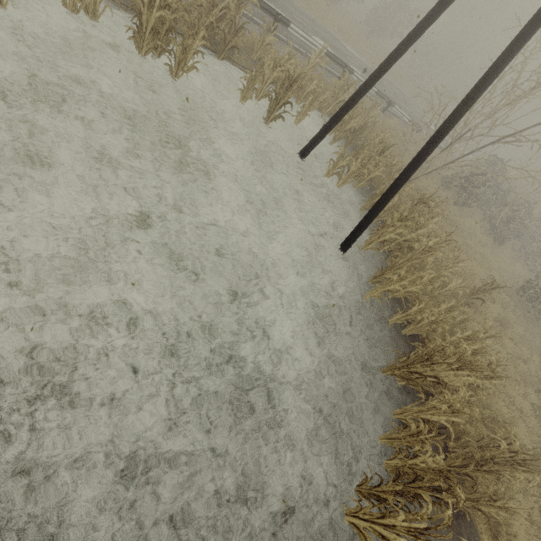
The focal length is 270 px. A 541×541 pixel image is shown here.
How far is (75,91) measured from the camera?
18.5ft

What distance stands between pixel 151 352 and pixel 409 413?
5330mm

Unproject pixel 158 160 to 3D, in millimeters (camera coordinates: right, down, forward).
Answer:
(-2492, -2455, 6020)

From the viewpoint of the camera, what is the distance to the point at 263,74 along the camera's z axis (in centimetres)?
895

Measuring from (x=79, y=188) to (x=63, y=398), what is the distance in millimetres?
3430

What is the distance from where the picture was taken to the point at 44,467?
9.93 ft

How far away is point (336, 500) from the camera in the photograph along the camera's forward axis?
15.2 feet

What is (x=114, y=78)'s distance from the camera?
21.1 feet

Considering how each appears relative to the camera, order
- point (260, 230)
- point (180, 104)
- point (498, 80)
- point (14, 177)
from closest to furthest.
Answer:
point (14, 177)
point (260, 230)
point (180, 104)
point (498, 80)

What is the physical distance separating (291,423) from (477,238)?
16.4 m

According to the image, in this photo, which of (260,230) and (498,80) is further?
(498,80)

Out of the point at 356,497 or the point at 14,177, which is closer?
the point at 14,177

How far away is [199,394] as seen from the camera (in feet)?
13.9

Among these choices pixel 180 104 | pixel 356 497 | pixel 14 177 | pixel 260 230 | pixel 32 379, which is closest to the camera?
pixel 32 379

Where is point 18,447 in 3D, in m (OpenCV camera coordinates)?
(-2.79, 1.96, 3.00)

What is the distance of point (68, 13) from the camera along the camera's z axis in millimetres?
6309

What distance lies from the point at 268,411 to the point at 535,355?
13.9 m

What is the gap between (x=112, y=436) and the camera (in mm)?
3459

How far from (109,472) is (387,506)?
496 centimetres

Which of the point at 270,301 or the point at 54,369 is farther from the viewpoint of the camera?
the point at 270,301

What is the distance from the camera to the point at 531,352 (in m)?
12.4
